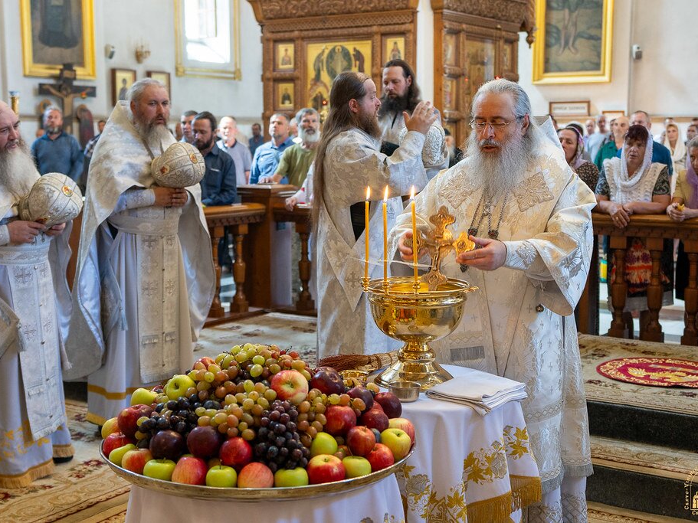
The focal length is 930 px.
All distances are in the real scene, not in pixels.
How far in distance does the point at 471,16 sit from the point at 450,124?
1456 mm

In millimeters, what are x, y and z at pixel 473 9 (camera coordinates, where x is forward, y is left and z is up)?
(11472, -1539, 3125)

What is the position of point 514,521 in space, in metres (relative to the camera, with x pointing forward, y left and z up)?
(2.89, -0.52, -0.81)

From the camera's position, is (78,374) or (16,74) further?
(16,74)

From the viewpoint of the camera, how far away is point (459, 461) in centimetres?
265

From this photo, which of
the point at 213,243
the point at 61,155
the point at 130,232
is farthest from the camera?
the point at 61,155

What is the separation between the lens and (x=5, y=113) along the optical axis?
165 inches

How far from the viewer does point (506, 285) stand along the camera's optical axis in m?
3.28

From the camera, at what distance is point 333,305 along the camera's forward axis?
474 centimetres

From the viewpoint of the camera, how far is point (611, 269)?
6.34 meters

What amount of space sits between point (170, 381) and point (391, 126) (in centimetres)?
352

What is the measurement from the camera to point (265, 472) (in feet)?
6.72

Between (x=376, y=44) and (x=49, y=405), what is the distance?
761 centimetres

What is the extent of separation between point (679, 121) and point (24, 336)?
15892mm

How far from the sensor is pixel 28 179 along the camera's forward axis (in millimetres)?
4302

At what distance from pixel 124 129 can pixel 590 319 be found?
11.0 feet

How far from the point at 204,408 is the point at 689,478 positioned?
2759mm

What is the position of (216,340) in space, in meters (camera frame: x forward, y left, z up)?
(6.33, 0.91, -0.54)

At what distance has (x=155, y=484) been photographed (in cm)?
207

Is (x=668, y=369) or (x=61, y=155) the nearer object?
(x=668, y=369)

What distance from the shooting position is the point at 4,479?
4.23m

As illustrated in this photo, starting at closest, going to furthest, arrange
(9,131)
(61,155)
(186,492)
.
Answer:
1. (186,492)
2. (9,131)
3. (61,155)

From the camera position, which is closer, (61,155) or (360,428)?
(360,428)
